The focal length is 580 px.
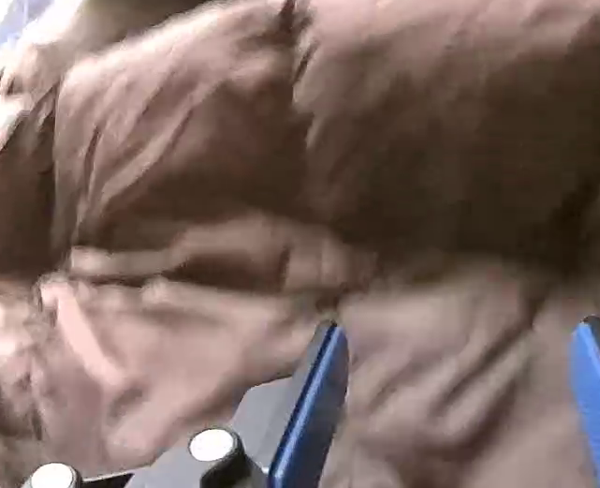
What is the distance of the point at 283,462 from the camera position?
80 mm

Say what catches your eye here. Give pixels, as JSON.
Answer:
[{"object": "jacket", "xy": [472, 101]}]

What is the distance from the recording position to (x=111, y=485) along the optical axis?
0.083 metres

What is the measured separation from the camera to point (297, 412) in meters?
0.091

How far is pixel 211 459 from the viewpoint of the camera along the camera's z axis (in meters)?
0.079
